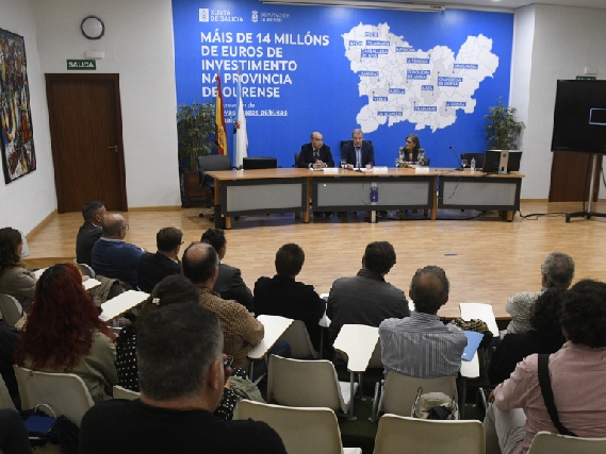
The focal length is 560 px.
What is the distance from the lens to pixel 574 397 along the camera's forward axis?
2062 millimetres

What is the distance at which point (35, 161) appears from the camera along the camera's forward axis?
8003mm

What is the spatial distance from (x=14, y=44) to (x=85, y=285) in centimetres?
503

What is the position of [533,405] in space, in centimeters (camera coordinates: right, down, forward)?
(87, 68, 214)

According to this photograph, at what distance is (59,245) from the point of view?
721 cm

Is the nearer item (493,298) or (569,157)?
(493,298)

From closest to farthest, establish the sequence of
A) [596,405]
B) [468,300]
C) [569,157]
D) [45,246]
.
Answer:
[596,405] < [468,300] < [45,246] < [569,157]

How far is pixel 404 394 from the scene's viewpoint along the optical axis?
2.57 metres

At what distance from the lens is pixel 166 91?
907 cm

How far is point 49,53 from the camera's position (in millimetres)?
8566

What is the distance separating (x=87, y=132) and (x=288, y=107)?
3.30 meters

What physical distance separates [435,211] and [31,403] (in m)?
7.28

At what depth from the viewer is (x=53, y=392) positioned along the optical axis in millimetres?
2257

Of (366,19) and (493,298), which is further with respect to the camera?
(366,19)

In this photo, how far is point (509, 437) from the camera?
2.37 m

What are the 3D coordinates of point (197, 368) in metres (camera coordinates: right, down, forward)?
(-0.23, 0.31, 1.24)

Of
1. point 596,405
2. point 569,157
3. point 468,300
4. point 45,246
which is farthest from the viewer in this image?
point 569,157

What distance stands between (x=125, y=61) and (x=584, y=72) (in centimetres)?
796

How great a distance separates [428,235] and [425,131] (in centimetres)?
322

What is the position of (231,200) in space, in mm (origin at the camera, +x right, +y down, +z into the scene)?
(-1014, -378, 8026)

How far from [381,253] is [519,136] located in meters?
7.89

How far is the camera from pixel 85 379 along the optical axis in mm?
2370

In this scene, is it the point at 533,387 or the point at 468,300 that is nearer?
the point at 533,387
